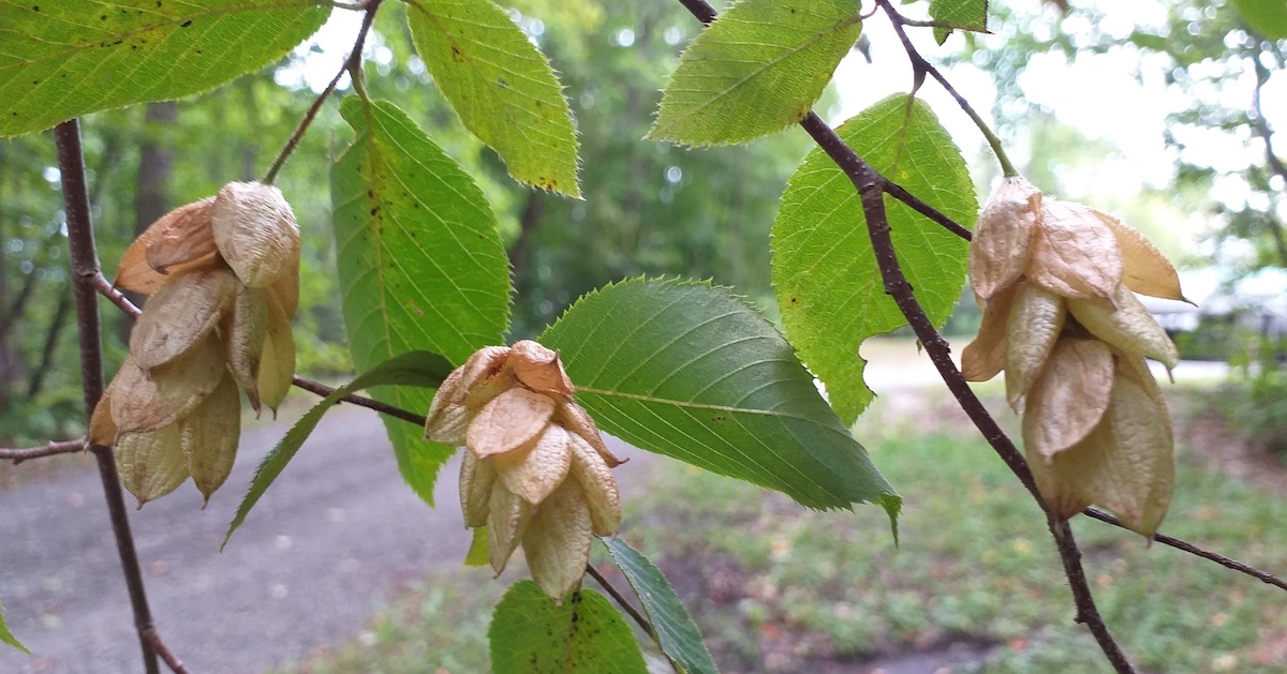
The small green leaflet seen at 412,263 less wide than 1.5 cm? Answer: no
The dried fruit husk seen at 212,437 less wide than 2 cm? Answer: yes
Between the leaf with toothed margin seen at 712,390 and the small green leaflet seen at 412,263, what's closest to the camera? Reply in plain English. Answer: It's the leaf with toothed margin.
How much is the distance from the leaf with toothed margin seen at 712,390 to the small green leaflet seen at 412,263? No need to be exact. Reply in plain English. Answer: Somewhere around 7 cm.
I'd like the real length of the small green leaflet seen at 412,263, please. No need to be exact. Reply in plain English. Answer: I'd say 8 cm.
